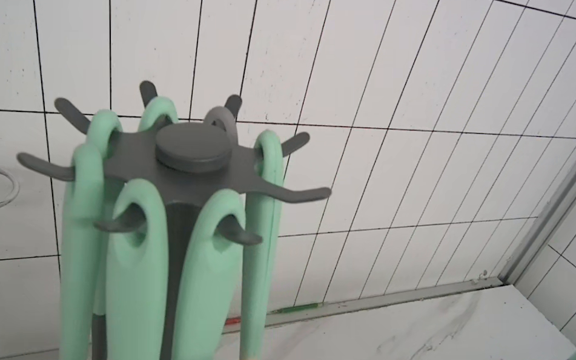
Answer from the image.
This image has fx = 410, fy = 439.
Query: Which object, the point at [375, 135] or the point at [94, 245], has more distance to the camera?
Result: The point at [375, 135].
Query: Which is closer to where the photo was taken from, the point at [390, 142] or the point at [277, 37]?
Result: The point at [277, 37].
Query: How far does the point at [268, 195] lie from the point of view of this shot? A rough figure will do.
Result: 0.14m.
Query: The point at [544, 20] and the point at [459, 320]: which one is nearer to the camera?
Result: The point at [544, 20].
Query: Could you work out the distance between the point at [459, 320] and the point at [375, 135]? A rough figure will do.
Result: 0.38m.
